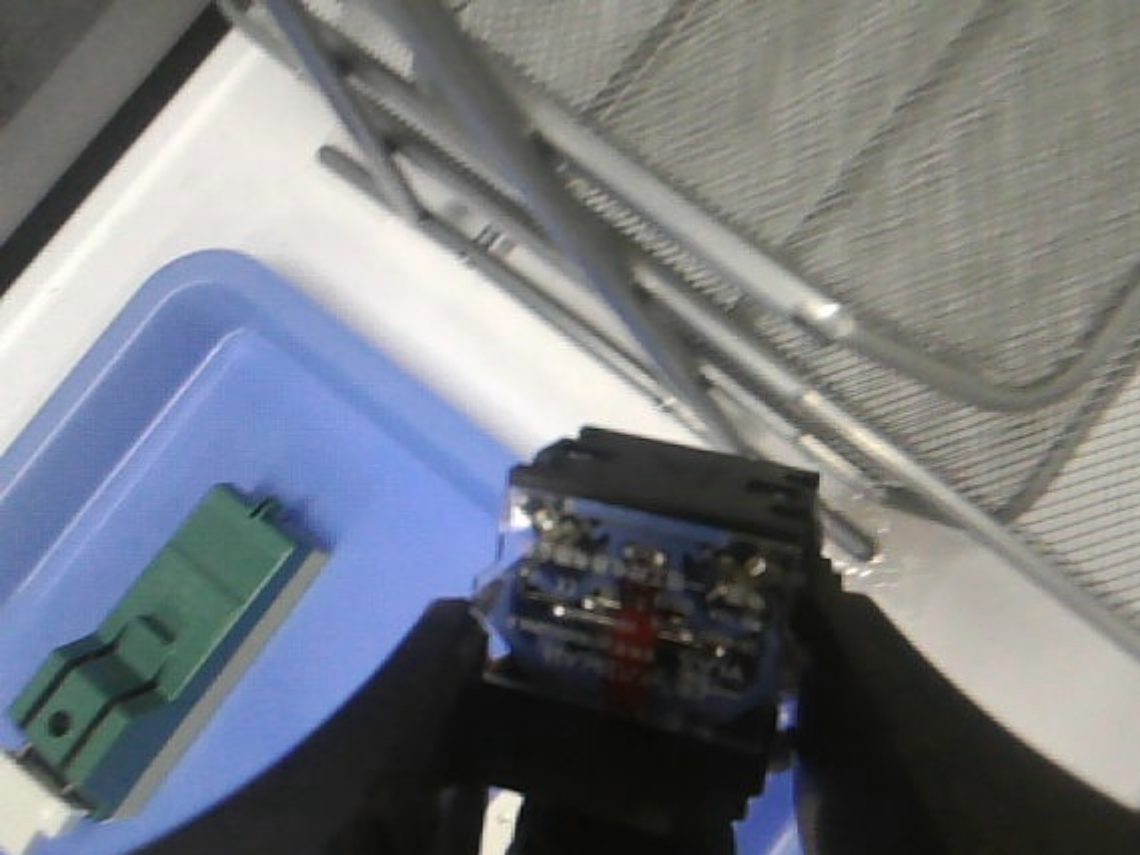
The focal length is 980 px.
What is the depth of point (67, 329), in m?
0.436
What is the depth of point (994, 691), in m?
0.349
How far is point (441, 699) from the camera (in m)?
0.096
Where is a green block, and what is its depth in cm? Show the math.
Pixel: (109, 701)
Edges: (118, 605), (223, 693)
Apparent size = sqrt((223 - 118)^2 + (693 - 605)^2) = 137 px
Physical size: about 4.9 cm
Depth = focal length * physical size / apparent size = 980 * 4.9 / 137 = 35.1 cm
